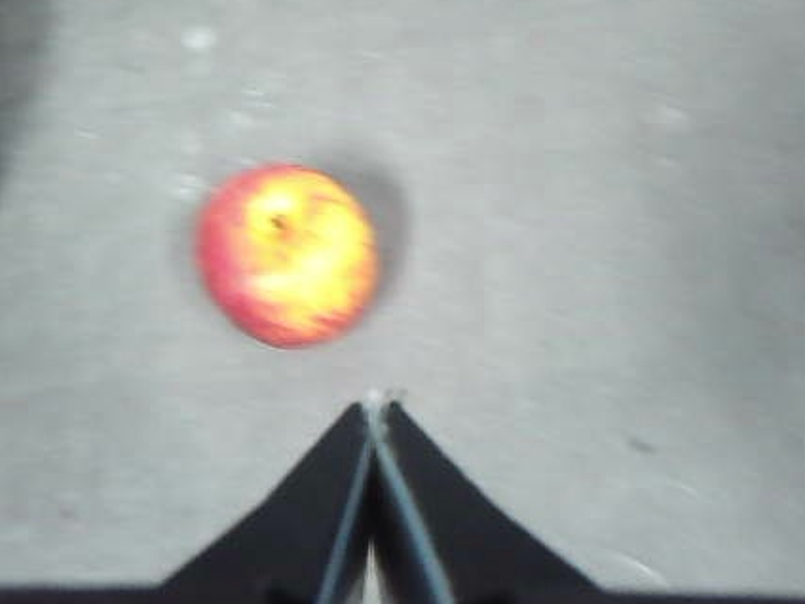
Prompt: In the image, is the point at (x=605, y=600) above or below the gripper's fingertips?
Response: In the image, the point at (x=605, y=600) is below the gripper's fingertips.

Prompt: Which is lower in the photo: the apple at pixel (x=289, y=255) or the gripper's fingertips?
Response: In the photo, the gripper's fingertips appear lower than the apple at pixel (x=289, y=255).

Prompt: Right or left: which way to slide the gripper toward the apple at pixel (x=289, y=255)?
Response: left

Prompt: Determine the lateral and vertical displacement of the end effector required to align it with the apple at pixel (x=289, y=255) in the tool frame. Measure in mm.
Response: The gripper should go 34 millimeters left and 49 millimeters down.

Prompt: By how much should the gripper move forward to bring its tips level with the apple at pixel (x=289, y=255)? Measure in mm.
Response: 200 millimeters along the approach axis.

